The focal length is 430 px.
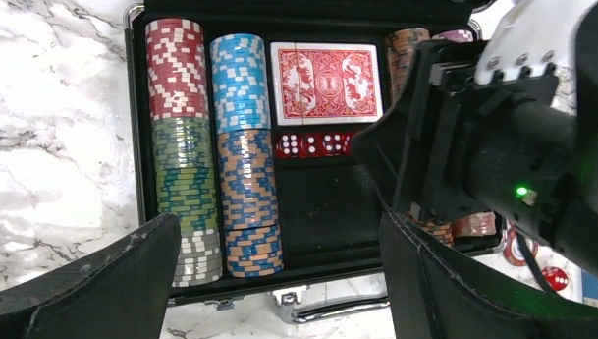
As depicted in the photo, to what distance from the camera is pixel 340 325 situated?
35.0 centimetres

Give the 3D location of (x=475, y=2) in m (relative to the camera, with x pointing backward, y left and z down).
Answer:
(-0.364, -0.153, -0.144)

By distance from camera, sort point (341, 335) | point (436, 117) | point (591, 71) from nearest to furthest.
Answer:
point (591, 71)
point (436, 117)
point (341, 335)

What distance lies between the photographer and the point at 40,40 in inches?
11.91

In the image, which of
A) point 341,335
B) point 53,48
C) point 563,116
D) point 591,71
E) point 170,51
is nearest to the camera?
point 591,71

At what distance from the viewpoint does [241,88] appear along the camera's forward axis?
0.965ft

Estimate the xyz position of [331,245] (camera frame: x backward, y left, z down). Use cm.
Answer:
(-34.4, -2.6, 6.1)

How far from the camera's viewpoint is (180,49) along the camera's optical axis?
28.3 centimetres

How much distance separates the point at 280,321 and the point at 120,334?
254mm

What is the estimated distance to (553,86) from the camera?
223 mm

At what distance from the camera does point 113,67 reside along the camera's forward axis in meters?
0.315

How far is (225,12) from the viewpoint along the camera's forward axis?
0.306m

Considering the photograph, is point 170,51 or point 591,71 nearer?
point 591,71

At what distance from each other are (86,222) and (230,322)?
0.128 metres

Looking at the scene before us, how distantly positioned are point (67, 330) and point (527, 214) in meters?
0.178

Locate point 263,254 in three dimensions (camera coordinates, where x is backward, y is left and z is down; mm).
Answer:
(-289, 24, 57)

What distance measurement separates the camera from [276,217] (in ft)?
0.986

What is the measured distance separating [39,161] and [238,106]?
0.144 metres

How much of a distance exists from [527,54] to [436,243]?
5.49 inches

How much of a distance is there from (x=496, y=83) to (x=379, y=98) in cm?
15.1

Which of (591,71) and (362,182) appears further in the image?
(362,182)

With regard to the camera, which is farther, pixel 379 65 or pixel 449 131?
pixel 379 65

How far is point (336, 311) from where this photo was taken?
1.128 ft
